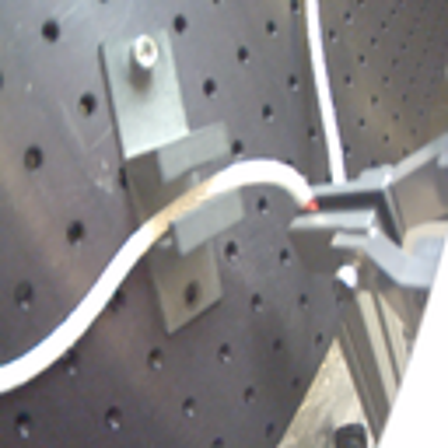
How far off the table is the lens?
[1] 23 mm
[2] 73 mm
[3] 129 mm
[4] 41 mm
[3] 129 mm
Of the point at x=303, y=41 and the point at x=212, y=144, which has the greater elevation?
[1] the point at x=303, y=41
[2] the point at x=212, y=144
[2] the point at x=212, y=144
